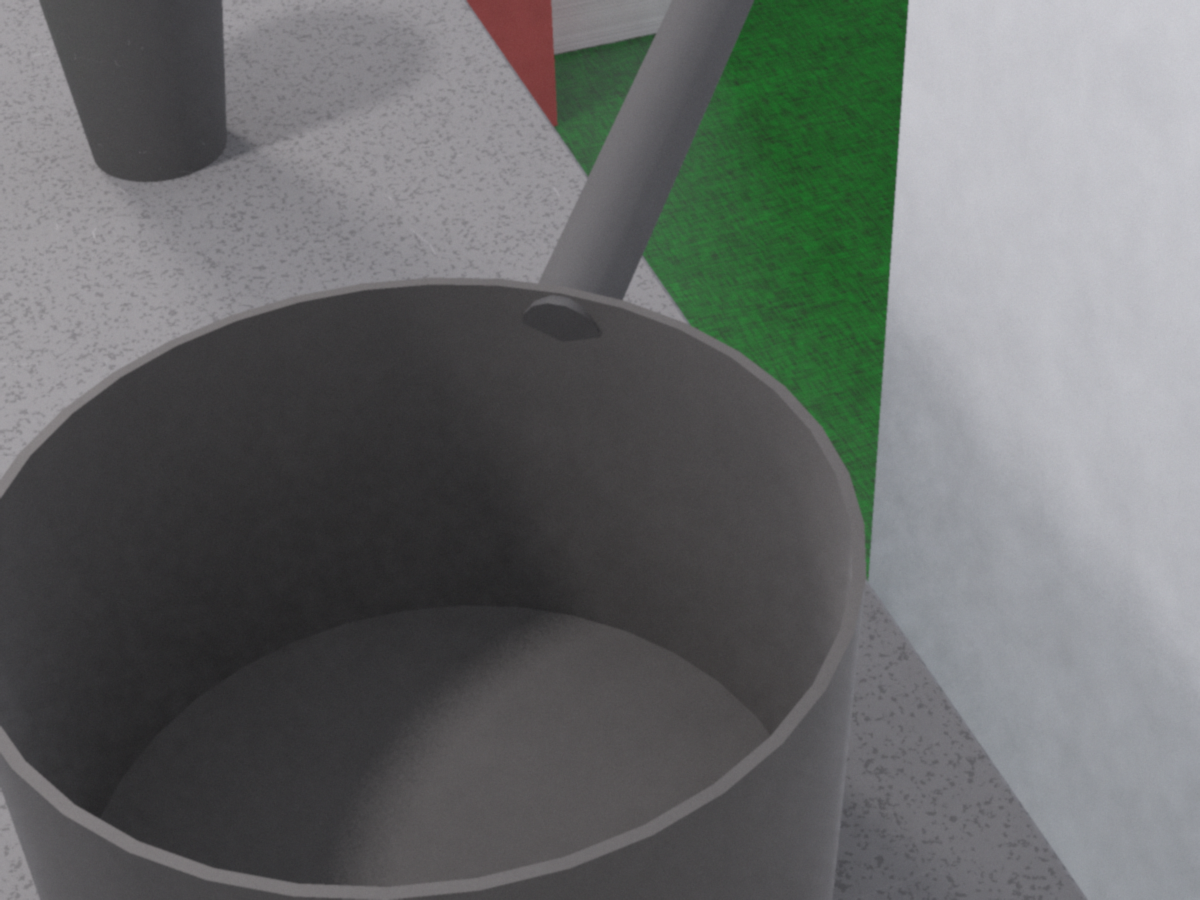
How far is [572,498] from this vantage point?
0.590 meters

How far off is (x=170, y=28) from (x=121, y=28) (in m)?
0.017

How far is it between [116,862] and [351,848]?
0.140m

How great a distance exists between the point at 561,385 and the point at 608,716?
0.092m

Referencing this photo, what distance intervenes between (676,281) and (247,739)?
5.240 feet

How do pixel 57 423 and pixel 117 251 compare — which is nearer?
pixel 57 423

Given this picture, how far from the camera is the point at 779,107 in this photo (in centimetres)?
240.3

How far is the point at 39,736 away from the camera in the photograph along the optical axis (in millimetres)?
520

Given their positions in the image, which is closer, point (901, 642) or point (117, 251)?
point (901, 642)

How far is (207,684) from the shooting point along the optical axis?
597mm

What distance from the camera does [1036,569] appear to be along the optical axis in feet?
3.858

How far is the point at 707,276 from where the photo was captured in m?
2.158

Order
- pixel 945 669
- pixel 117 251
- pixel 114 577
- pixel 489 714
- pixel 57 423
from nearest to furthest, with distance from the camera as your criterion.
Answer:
pixel 57 423
pixel 114 577
pixel 489 714
pixel 117 251
pixel 945 669

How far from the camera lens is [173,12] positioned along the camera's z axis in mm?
761

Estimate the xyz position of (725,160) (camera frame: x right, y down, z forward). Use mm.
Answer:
(135, -311, 2322)

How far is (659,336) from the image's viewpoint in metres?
0.541

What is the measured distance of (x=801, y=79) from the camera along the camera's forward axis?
244.8cm

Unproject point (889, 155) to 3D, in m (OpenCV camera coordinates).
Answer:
(0.311, -0.316, 2.320)

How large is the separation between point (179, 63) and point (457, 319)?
0.267m

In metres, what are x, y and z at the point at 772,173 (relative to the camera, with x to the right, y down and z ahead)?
(0.184, -0.294, 2.300)

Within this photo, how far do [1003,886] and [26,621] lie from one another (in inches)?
9.81

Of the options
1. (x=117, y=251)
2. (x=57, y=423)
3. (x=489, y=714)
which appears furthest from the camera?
(x=117, y=251)

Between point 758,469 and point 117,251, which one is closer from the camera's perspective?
point 758,469
